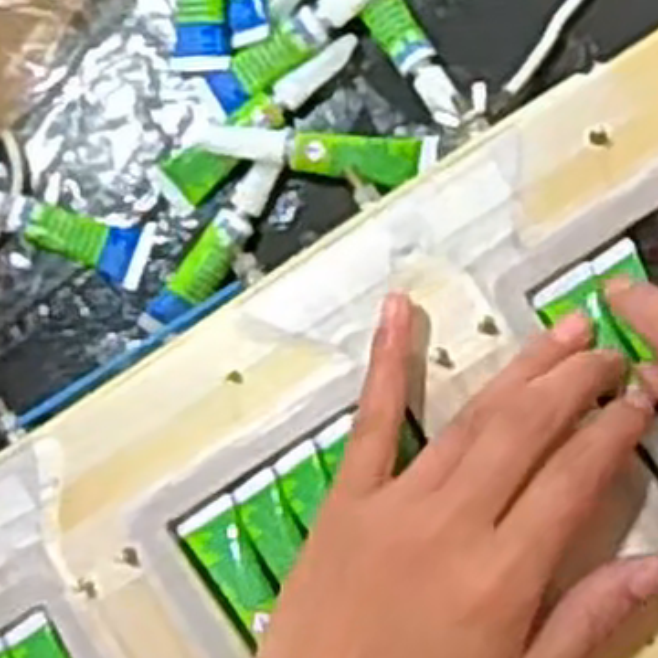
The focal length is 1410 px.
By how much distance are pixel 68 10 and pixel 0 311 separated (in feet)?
0.35

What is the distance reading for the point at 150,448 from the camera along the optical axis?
450mm

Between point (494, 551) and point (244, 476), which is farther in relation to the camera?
point (244, 476)

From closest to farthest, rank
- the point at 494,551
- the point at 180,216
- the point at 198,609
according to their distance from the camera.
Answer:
the point at 494,551 < the point at 198,609 < the point at 180,216

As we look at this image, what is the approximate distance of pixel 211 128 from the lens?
48.1 cm

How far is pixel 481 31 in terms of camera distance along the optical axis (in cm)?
47.7

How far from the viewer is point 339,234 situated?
450 mm

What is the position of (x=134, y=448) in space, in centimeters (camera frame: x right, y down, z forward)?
(-6.2, 3.9, 45.1)

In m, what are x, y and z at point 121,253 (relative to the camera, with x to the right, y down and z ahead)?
(-0.071, -0.026, 0.489)

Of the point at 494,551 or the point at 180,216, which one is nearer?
the point at 494,551

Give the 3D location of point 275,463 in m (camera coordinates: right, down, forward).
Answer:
(-0.017, 0.043, 0.448)

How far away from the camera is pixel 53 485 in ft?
1.49

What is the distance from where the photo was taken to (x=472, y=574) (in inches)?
14.92

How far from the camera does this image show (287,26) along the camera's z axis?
478 mm

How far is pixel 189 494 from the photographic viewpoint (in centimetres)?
44.8

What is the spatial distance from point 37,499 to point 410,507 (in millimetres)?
134

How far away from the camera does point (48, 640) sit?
1.488ft

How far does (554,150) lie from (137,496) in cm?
17.0

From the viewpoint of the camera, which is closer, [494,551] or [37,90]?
[494,551]

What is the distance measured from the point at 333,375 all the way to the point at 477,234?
0.206 feet

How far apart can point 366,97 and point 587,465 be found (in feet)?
0.53

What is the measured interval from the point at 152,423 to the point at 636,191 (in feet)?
0.55

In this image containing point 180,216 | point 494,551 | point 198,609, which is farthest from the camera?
point 180,216
